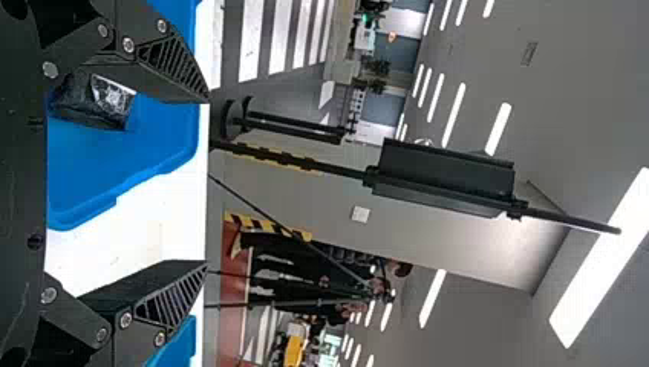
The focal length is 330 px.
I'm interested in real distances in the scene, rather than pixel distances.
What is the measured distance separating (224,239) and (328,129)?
1429 mm

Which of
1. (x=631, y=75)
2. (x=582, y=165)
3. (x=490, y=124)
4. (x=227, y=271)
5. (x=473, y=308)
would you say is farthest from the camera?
(x=490, y=124)

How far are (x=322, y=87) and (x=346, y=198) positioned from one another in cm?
450.9

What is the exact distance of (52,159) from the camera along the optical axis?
0.329 metres

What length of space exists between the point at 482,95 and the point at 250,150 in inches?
174.50

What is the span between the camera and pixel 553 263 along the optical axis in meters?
2.564

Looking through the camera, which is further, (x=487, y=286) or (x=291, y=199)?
(x=487, y=286)

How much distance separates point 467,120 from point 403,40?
5202 millimetres

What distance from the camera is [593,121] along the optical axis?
2.511m

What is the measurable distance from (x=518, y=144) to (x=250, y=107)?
9.443 feet

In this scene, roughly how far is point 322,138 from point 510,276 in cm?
189.5

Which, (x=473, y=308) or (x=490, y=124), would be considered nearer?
(x=473, y=308)

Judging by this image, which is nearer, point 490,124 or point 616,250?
point 616,250

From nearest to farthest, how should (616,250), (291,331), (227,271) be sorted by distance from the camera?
(616,250), (227,271), (291,331)

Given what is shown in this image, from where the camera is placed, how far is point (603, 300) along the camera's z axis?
1.989 metres

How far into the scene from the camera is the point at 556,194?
8.998ft

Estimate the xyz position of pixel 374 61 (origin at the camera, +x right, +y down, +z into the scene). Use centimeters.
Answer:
(141.6, -346.8, 949.9)

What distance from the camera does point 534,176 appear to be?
3.129 metres

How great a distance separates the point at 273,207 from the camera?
9.231 feet

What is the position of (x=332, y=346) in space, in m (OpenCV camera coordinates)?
(0.203, 4.167, 8.360)

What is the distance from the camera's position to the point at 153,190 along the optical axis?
52.0 centimetres

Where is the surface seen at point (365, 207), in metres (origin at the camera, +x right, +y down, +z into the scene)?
(0.323, 0.201, 2.675)

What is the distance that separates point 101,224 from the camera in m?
0.426
